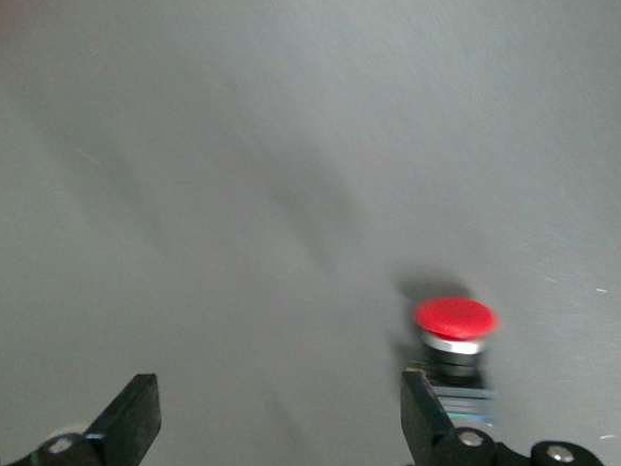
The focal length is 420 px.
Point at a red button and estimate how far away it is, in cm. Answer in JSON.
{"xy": [454, 325], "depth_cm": 21.7}
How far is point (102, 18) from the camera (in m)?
0.250
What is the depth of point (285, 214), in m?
0.247
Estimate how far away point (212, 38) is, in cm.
23.7
